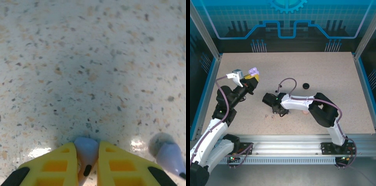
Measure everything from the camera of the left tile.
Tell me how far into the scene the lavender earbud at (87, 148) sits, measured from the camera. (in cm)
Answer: 8.5 cm
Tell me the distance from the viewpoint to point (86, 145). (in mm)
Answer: 86 mm
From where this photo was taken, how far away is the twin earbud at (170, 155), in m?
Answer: 0.086 m
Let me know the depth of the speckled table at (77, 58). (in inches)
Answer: 3.4 in
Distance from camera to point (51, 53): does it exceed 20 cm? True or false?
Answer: false
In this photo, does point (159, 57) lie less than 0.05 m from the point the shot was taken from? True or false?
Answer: false
